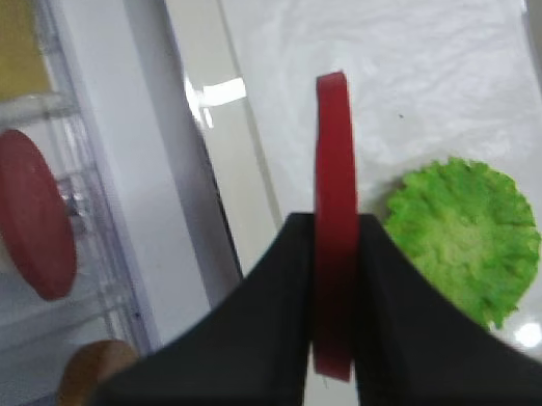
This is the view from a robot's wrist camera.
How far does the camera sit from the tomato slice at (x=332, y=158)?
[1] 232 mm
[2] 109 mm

2

